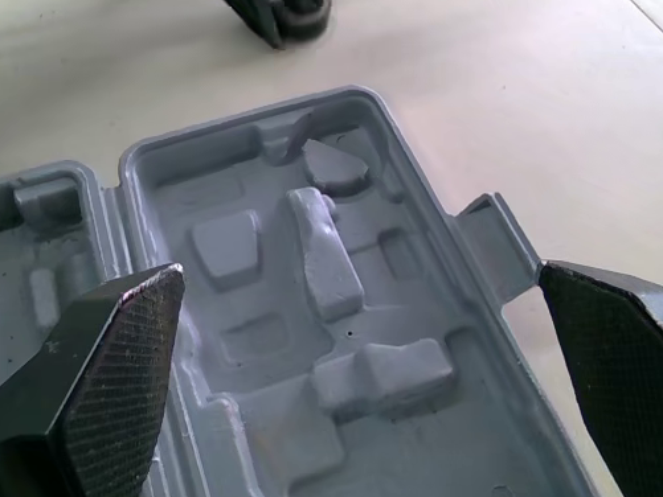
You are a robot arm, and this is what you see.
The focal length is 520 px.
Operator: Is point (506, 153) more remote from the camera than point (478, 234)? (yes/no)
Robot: Yes.
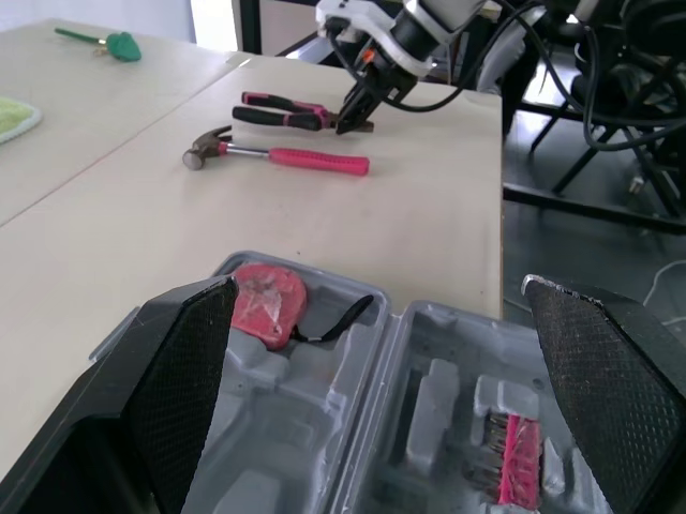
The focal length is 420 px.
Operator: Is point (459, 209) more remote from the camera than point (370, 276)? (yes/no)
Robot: Yes.
